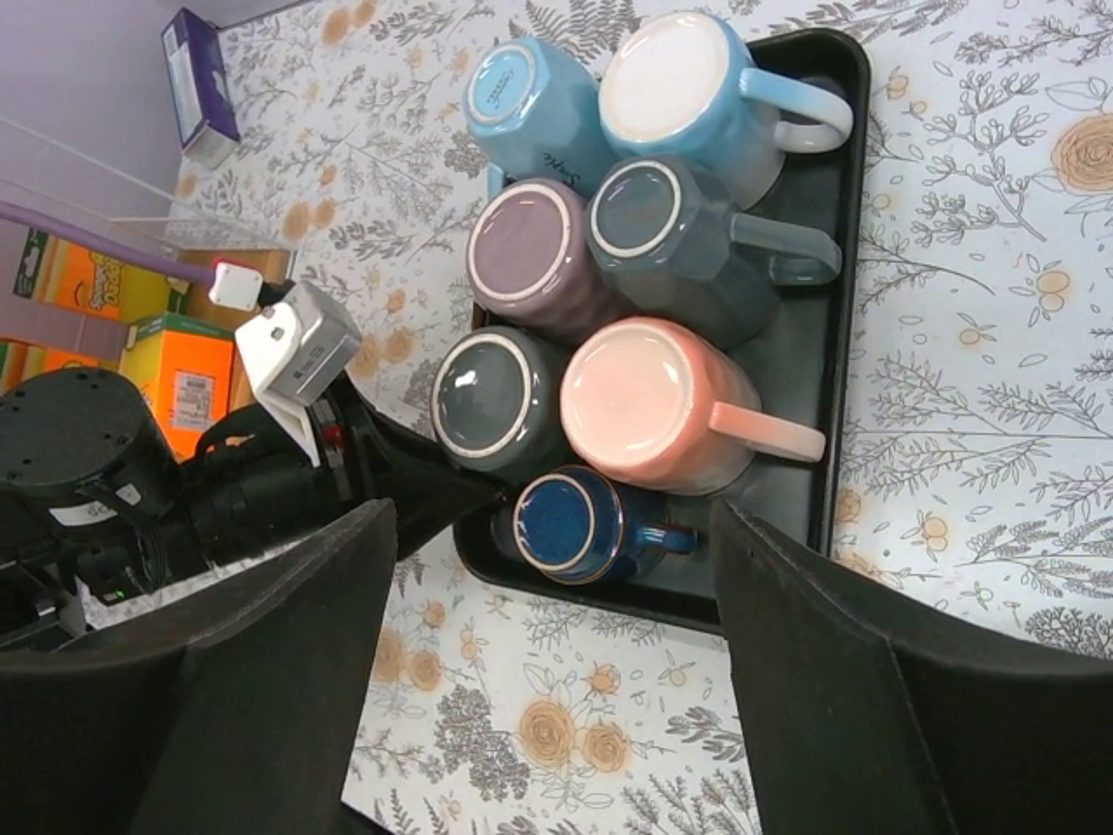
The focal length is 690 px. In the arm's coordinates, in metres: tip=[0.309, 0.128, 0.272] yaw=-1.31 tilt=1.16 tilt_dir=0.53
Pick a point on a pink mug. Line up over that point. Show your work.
Pink mug: pixel (658, 409)
Going straight down, the gripper lands at: (810, 550)
Error right in the image ≈ -0.045 m
Error up in the image ≈ 0.064 m
Image right, in the arm's axes = (cos(yaw), sin(yaw)) = (cos(-1.31), sin(-1.31)) = (0.258, -0.966)
Image up, in the arm's axes = (-sin(yaw), cos(yaw)) = (0.966, 0.258)
Move = error right × image right + error up × image up = -0.045 × (0.258, -0.966) + 0.064 × (0.966, 0.258) = (0.050, 0.060) m
Target = tip + move = (0.309, 0.128) + (0.050, 0.060) = (0.359, 0.188) m
Length of the move = √(0.050² + 0.060²) = 0.078 m
Lined up before the move (within 0.02 m)? 0.078 ≥ 0.02, so no
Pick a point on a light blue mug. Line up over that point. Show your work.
Light blue mug: pixel (686, 91)
Going straight down, the gripper lands at: (810, 550)
Error right in the image ≈ -0.024 m
Error up in the image ≈ 0.226 m
Image right, in the arm's axes = (cos(yaw), sin(yaw)) = (cos(-1.31), sin(-1.31)) = (0.258, -0.966)
Image up, in the arm's axes = (-sin(yaw), cos(yaw)) = (0.966, 0.258)
Move = error right × image right + error up × image up = -0.024 × (0.258, -0.966) + 0.226 × (0.966, 0.258) = (0.212, 0.081) m
Target = tip + move = (0.309, 0.128) + (0.212, 0.081) = (0.521, 0.209) m
Length of the move = √(0.212² + 0.081²) = 0.227 m
Lined up before the move (within 0.02 m)? 0.227 ≥ 0.02, so no
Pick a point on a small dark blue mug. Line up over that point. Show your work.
Small dark blue mug: pixel (585, 529)
Going straight down, the gripper lands at: (810, 550)
Error right in the image ≈ -0.092 m
Error up in the image ≈ 0.010 m
Image right, in the arm's axes = (cos(yaw), sin(yaw)) = (cos(-1.31), sin(-1.31)) = (0.258, -0.966)
Image up, in the arm's axes = (-sin(yaw), cos(yaw)) = (0.966, 0.258)
Move = error right × image right + error up × image up = -0.092 × (0.258, -0.966) + 0.010 × (0.966, 0.258) = (-0.014, 0.091) m
Target = tip + move = (0.309, 0.128) + (-0.014, 0.091) = (0.295, 0.219) m
Length of the move = √((-0.014)² + 0.091²) = 0.092 m
Lined up before the move (within 0.02 m)? 0.092 ≥ 0.02, so no
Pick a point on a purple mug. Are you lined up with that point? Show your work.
Purple mug: pixel (534, 277)
Going straight down, the gripper lands at: (810, 550)
Error right in the image ≈ -0.117 m
Error up in the image ≈ 0.148 m
Image right, in the arm's axes = (cos(yaw), sin(yaw)) = (cos(-1.31), sin(-1.31)) = (0.258, -0.966)
Image up, in the arm's axes = (-sin(yaw), cos(yaw)) = (0.966, 0.258)
Move = error right × image right + error up × image up = -0.117 × (0.258, -0.966) + 0.148 × (0.966, 0.258) = (0.113, 0.151) m
Target = tip + move = (0.309, 0.128) + (0.113, 0.151) = (0.422, 0.279) m
Length of the move = √(0.113² + 0.151²) = 0.189 m
Lined up (within 0.02 m)? 0.189 ≥ 0.02, so no
